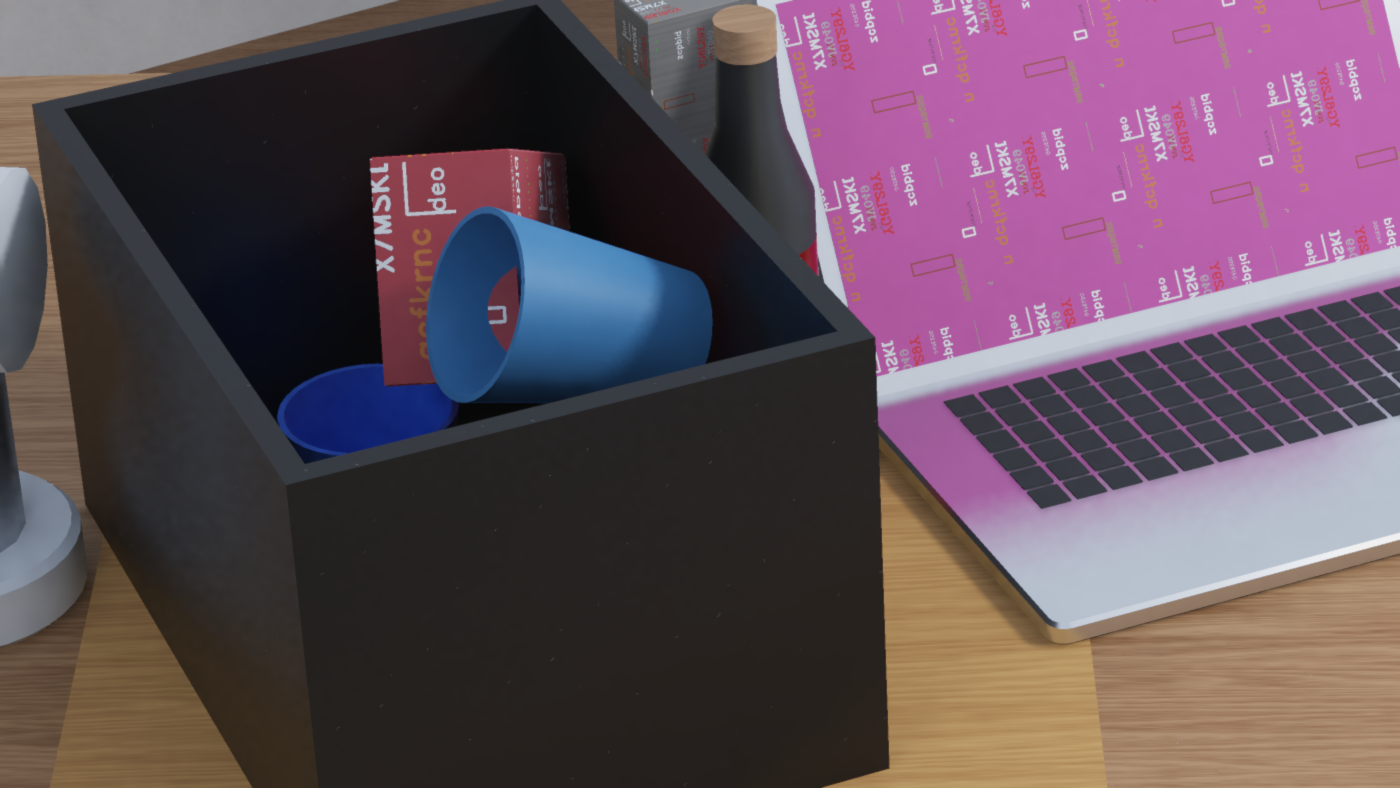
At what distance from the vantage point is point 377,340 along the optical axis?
2320 mm

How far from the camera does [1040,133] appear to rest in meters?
2.375

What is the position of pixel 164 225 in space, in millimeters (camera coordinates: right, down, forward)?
(-255, -80, 2244)

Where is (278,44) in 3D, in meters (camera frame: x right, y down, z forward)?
(-0.423, -0.351, 4.731)

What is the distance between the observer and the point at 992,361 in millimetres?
2362

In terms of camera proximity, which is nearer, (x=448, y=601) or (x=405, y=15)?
(x=448, y=601)

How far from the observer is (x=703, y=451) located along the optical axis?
196.8 cm

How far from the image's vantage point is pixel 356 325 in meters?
2.312

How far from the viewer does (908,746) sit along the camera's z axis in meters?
2.101

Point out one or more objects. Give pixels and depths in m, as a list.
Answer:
- cup (563,314): 2.042 m

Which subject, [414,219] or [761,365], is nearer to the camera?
[761,365]

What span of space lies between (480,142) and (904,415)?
0.816 feet

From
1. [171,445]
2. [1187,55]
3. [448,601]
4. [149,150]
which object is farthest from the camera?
[1187,55]

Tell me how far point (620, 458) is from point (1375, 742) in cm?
38.0

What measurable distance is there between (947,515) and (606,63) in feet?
0.888

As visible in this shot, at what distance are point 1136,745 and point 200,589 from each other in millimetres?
422

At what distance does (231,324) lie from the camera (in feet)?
7.493

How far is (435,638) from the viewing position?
6.426 feet
